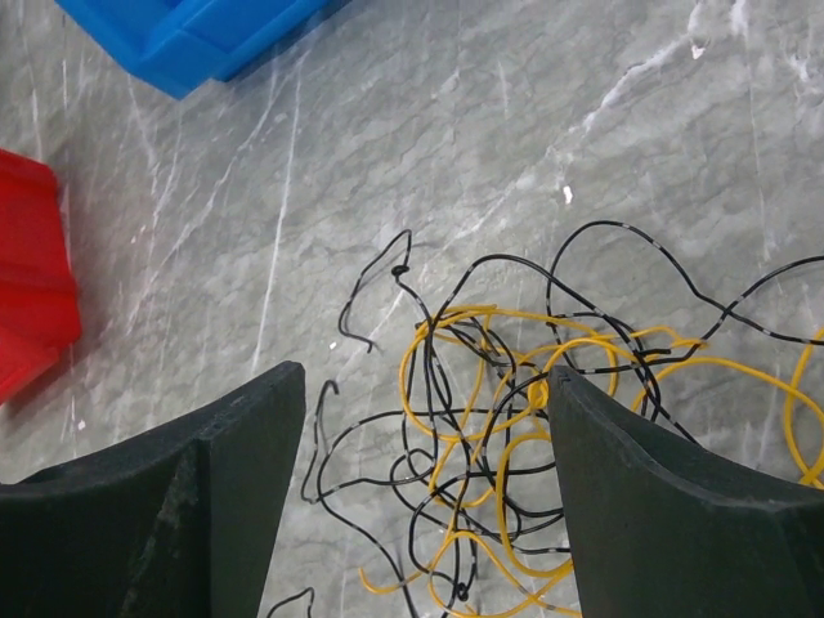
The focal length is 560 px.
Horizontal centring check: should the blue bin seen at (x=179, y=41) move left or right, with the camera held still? right
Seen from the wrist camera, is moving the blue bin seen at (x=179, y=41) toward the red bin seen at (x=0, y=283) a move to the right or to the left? left
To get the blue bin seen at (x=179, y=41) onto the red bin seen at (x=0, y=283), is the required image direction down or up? down
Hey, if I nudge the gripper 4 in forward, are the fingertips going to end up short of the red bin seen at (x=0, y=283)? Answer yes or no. yes
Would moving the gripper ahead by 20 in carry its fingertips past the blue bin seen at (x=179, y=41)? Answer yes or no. yes
